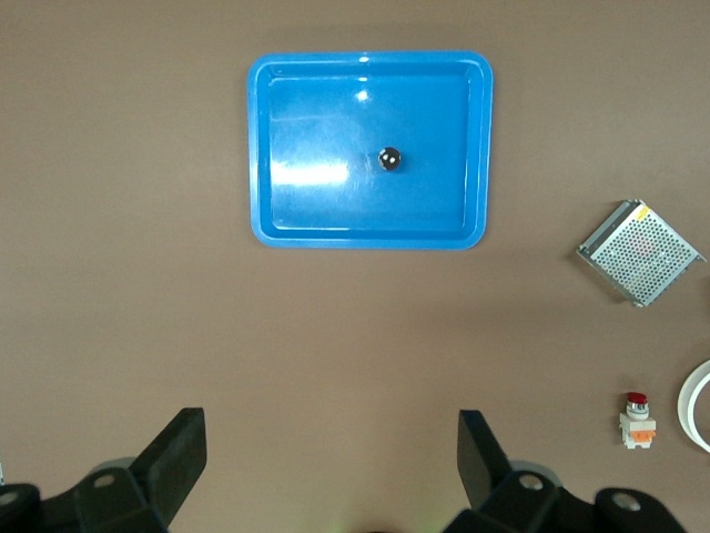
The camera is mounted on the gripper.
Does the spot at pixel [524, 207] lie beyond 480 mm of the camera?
Yes.
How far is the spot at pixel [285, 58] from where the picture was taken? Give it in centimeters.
57.6 cm.
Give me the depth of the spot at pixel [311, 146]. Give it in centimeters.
62.1 cm.
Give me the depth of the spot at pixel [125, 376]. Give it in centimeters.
69.4 cm.
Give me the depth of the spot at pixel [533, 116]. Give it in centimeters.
60.0 cm.
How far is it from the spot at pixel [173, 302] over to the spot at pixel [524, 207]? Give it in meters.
0.550 m.
